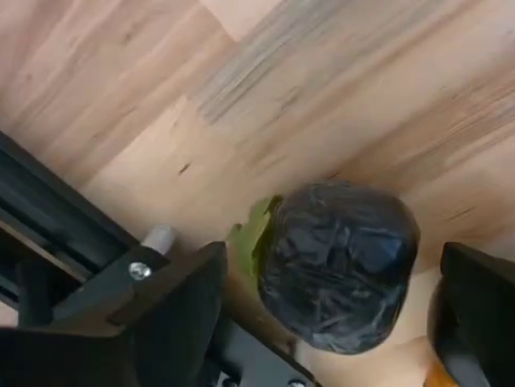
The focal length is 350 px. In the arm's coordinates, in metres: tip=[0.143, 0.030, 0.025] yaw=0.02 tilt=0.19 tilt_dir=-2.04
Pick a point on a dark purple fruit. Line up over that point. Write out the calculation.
Dark purple fruit: at (336, 281)
Spot straight below the gripper: (341, 257)
Error right in the image ≈ -0.001 m
Error up in the image ≈ -0.003 m
Image right, in the arm's axes = (cos(yaw), sin(yaw)) = (cos(0.02), sin(0.02)) = (1.000, 0.020)
Image up, in the arm's axes = (-sin(yaw), cos(yaw)) = (-0.020, 1.000)
Move = error right × image right + error up × image up = -0.001 × (1.000, 0.020) + (-0.003) × (-0.020, 1.000) = (-0.001, -0.003) m
Goal = tip + move = (0.143, 0.030) + (-0.001, -0.003) = (0.142, 0.027) m
Length of the move = √((-0.001)² + (-0.003)²) = 0.003 m
Lined up before moving (within 0.02 m)? 0.003 < 0.02, so yes
